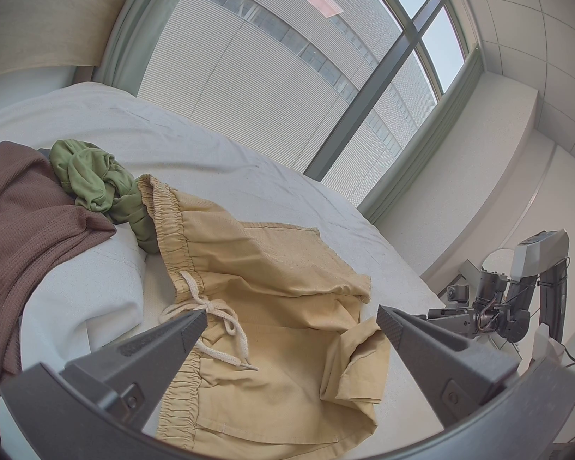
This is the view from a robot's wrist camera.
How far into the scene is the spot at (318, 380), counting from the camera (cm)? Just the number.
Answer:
18.7
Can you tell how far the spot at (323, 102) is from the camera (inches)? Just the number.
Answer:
46.0
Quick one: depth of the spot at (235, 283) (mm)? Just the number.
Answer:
198
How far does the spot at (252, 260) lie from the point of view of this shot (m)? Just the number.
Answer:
0.193
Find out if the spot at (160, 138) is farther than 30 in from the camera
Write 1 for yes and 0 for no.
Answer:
0
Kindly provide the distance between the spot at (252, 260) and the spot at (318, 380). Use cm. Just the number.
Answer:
17.0
